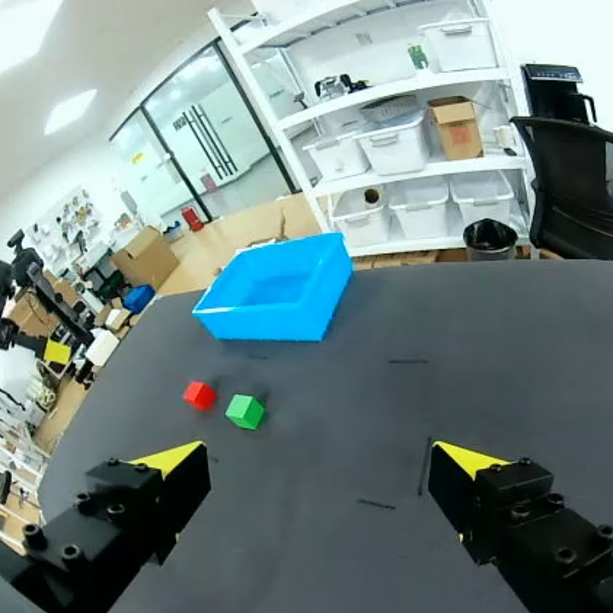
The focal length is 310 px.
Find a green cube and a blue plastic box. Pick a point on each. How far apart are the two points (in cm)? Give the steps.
Green cube: at (243, 411), depth ≈ 34.2 cm
Blue plastic box: at (277, 291), depth ≈ 54.2 cm
Gap in the image plane ≈ 16.9 cm
Depth gap = 54.2 − 34.2 = 20.0 cm
Total distance = √(gap in the image plane² + depth gap²) = √(16.9² + 20.0²) = 26.2 cm
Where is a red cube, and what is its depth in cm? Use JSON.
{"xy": [201, 396], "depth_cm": 40.1}
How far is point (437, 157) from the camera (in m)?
1.168
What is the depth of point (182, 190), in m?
3.603
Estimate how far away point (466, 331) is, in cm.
33.3
